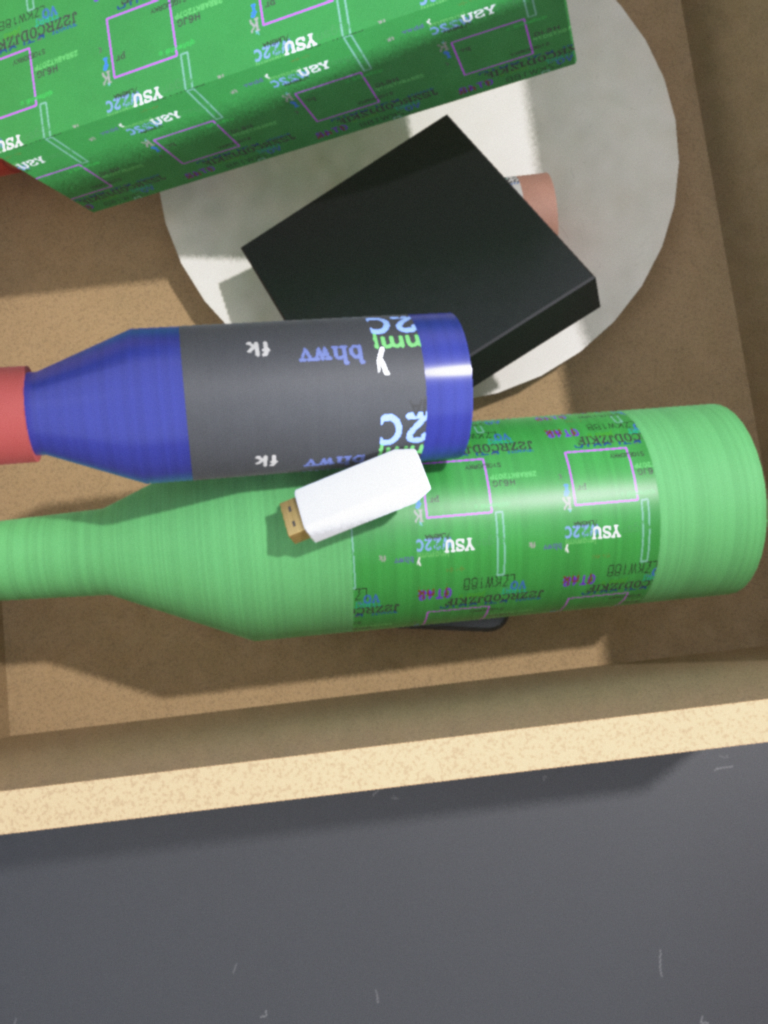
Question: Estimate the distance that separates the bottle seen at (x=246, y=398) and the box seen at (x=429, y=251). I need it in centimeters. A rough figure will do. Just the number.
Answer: 14

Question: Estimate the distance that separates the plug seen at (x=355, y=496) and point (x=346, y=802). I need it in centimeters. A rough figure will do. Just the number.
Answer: 21

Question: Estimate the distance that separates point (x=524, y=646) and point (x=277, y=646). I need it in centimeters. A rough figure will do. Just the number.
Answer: 12

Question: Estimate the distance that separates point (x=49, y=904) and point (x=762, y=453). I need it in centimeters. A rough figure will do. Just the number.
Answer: 41

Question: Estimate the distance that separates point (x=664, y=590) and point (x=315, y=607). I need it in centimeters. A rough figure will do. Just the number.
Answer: 13

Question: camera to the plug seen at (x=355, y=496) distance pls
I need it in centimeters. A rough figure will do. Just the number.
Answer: 29

